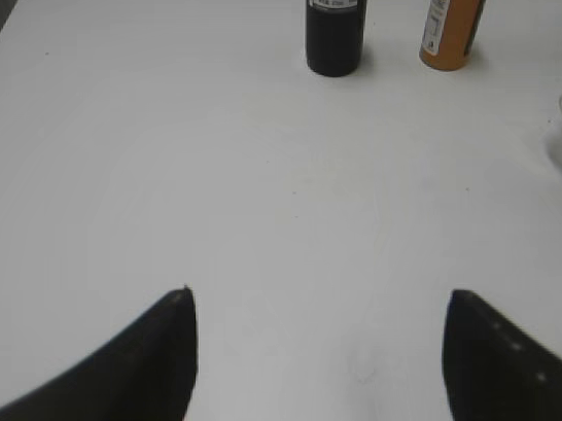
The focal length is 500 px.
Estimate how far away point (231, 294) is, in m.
0.351
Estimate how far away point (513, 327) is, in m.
0.098
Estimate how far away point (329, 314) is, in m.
0.341
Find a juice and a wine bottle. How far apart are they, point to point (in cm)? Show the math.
Juice: at (457, 12), depth ≈ 47.8 cm
Wine bottle: at (337, 12), depth ≈ 46.6 cm
Offset in the image plane ≈ 11.4 cm
Depth offset = 47.8 − 46.6 = 1.2 cm
Straight-line distance = √(offset in the image plane² + depth offset²) = √(11.4² + 1.2²) = 11.5 cm
